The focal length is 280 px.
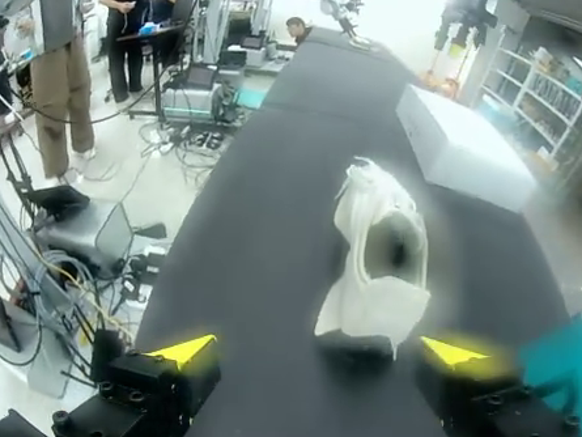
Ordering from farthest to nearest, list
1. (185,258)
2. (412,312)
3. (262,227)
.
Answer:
(262,227)
(185,258)
(412,312)

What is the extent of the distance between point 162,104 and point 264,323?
2.03m

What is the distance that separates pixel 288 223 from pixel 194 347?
0.945ft

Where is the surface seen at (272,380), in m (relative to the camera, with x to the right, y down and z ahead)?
(-0.021, 0.150, 0.227)

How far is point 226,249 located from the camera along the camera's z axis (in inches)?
12.96

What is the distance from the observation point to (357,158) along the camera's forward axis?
1.697ft

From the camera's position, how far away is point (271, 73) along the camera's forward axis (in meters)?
2.85

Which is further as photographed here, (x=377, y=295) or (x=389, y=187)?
(x=389, y=187)

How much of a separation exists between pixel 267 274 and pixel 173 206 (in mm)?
1245

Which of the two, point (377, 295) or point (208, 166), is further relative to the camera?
point (208, 166)

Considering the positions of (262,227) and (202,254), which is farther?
(262,227)

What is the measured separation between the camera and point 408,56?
3.62 meters

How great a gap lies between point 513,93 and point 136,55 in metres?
5.00

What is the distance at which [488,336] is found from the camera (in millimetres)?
278

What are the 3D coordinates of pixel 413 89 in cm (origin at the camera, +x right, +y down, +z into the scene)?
(33.1, -37.0, 65.9)

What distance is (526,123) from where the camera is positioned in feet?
8.62

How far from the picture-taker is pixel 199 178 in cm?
156.9

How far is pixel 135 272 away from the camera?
0.94 meters

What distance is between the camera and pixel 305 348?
0.26 metres

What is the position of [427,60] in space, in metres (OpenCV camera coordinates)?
(2.118, -2.651, 3.587)

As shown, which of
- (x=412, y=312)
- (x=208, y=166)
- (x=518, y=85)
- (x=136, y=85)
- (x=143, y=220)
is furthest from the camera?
(x=518, y=85)

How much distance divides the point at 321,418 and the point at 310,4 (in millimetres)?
4302

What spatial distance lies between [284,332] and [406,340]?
138mm
